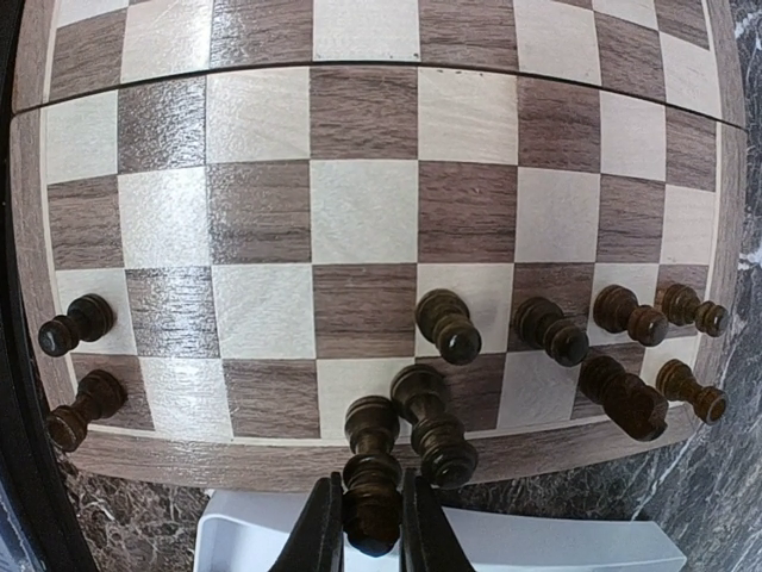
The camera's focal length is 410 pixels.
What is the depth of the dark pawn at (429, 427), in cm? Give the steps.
Actual size ≈ 1.3 cm
Opposite edges: (412, 435), (456, 417)
Apparent size = √((456 − 412)² + (435 − 417)²) = 48 px
Distance = focal length × actual size ÷ apparent size = 410 × 1.3 ÷ 48 = 11.1 cm
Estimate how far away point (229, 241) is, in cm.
11.4
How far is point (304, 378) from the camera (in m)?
0.125
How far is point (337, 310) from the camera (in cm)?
12.0
